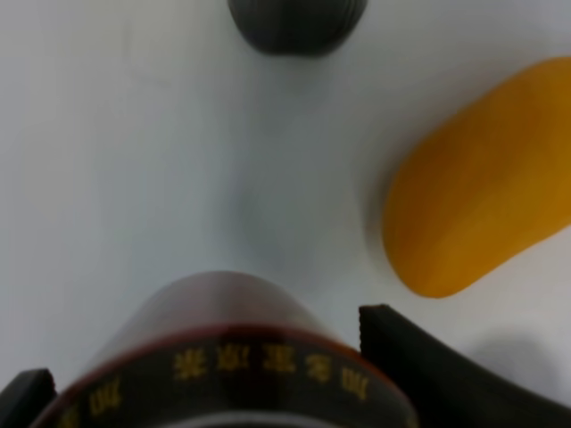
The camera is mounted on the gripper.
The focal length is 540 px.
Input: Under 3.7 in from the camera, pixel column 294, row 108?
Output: No
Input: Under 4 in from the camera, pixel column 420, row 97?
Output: No
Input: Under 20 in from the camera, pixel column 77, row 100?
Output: Yes
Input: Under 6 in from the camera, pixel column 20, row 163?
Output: No
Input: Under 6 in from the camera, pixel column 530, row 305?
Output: No
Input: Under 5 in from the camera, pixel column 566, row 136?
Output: No
